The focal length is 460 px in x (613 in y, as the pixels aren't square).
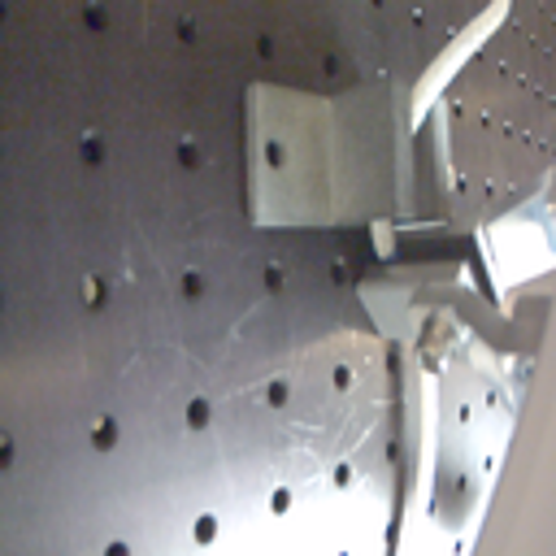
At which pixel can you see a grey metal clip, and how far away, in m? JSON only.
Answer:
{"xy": [310, 154], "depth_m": 0.127}

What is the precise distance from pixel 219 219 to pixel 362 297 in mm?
52

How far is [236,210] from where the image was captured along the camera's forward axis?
0.383 ft

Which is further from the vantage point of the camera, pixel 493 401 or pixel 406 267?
pixel 493 401

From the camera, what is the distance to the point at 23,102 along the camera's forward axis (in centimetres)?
8.5

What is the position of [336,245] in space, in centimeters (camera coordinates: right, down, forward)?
(1.6, -0.8, 13.7)

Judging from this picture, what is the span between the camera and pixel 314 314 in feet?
0.434

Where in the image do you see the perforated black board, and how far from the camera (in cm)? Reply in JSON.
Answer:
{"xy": [154, 327], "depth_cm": 10.4}

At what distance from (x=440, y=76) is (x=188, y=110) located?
77 millimetres

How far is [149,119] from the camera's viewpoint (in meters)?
0.102

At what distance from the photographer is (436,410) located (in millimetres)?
171

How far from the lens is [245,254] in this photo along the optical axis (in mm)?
118

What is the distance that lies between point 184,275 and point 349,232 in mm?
55

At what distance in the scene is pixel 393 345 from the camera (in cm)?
15.4

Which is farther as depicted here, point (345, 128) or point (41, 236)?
point (345, 128)

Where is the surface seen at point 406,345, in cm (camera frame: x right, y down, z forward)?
(4.4, 1.7, 15.7)

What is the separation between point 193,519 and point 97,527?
25mm

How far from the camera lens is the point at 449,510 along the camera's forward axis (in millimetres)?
179

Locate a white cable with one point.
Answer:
(449,76)

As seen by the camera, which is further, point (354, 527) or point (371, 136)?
point (354, 527)
